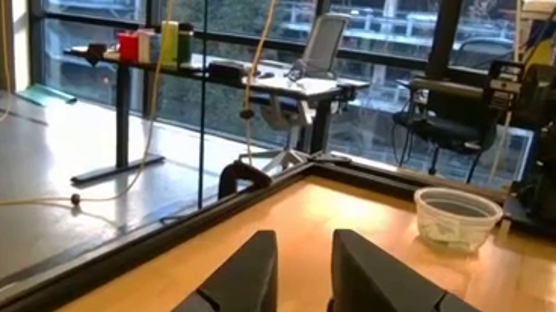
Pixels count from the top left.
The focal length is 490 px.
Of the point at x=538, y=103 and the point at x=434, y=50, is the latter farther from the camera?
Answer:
Yes
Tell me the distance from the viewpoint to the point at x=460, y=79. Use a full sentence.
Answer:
The point at x=460, y=79 has a depth from the camera of 117.8 centimeters.
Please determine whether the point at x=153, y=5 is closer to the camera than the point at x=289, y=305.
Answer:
No
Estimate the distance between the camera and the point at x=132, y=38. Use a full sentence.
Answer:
The estimated depth of the point at x=132, y=38 from the camera is 243.8 centimeters.
